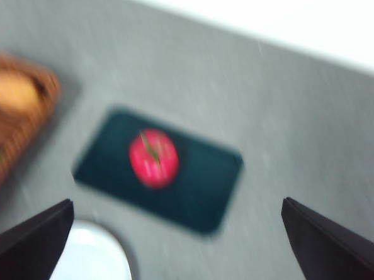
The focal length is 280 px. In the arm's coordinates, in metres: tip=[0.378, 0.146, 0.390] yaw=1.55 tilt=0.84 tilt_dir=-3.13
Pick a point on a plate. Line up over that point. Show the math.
Plate: pixel (94, 266)
Where the gripper would land: (182, 262)
Error right in the picture ≈ -0.134 m
Error up in the picture ≈ -0.008 m
Picture right, in the arm's axes = (cos(yaw), sin(yaw)) = (cos(1.55), sin(1.55)) = (0.021, 1.000)
Picture up, in the arm's axes = (-sin(yaw), cos(yaw)) = (-1.000, 0.021)
Move = error right * picture right + error up * picture up = -0.134 * (0.021, 1.000) + (-0.008) * (-1.000, 0.021) = (0.005, -0.134) m
Goal = tip + move = (0.378, 0.146) + (0.005, -0.134) = (0.383, 0.012) m
Length of the move = sqrt(0.005^2 + (-0.134)^2) = 0.134 m
Already lined up (within 0.02 m)? 0.134 >= 0.02, so no
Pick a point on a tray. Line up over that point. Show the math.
Tray: pixel (204, 193)
Where the gripper would land: (182, 262)
Error right in the picture ≈ 0.036 m
Error up in the picture ≈ 0.106 m
Picture right, in the arm's axes = (cos(yaw), sin(yaw)) = (cos(1.55), sin(1.55)) = (0.021, 1.000)
Picture up, in the arm's axes = (-sin(yaw), cos(yaw)) = (-1.000, 0.021)
Move = error right * picture right + error up * picture up = 0.036 * (0.021, 1.000) + 0.106 * (-1.000, 0.021) = (-0.105, 0.038) m
Goal = tip + move = (0.378, 0.146) + (-0.105, 0.038) = (0.273, 0.184) m
Length of the move = sqrt((-0.105)^2 + 0.038^2) = 0.112 m
Already lined up (within 0.02 m)? 0.112 >= 0.02, so no
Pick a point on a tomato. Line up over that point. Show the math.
Tomato: pixel (153, 158)
Where the gripper would land: (182, 262)
Error right in the picture ≈ -0.045 m
Error up in the picture ≈ 0.140 m
Picture right, in the arm's axes = (cos(yaw), sin(yaw)) = (cos(1.55), sin(1.55)) = (0.021, 1.000)
Picture up, in the arm's axes = (-sin(yaw), cos(yaw)) = (-1.000, 0.021)
Move = error right * picture right + error up * picture up = -0.045 * (0.021, 1.000) + 0.140 * (-1.000, 0.021) = (-0.141, -0.042) m
Goal = tip + move = (0.378, 0.146) + (-0.141, -0.042) = (0.237, 0.104) m
Length of the move = sqrt((-0.141)^2 + (-0.042)^2) = 0.147 m
Already lined up (within 0.02 m)? 0.147 >= 0.02, so no
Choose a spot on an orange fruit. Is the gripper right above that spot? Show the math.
Orange fruit: pixel (14, 91)
Where the gripper would land: (182, 262)
Error right in the picture ≈ -0.273 m
Error up in the picture ≈ 0.245 m
Picture right, in the arm's axes = (cos(yaw), sin(yaw)) = (cos(1.55), sin(1.55)) = (0.021, 1.000)
Picture up, in the arm's axes = (-sin(yaw), cos(yaw)) = (-1.000, 0.021)
Move = error right * picture right + error up * picture up = -0.273 * (0.021, 1.000) + 0.245 * (-1.000, 0.021) = (-0.251, -0.268) m
Goal = tip + move = (0.378, 0.146) + (-0.251, -0.268) = (0.127, -0.122) m
Length of the move = sqrt((-0.251)^2 + (-0.268)^2) = 0.367 m
Lined up (within 0.02 m)? 0.367 >= 0.02, so no
